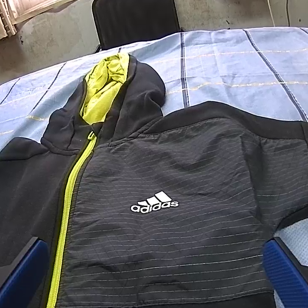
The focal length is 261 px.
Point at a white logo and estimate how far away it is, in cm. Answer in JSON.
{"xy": [155, 204], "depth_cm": 23.0}
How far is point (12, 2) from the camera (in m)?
1.120
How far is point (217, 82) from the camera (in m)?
0.390
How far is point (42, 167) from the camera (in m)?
0.308
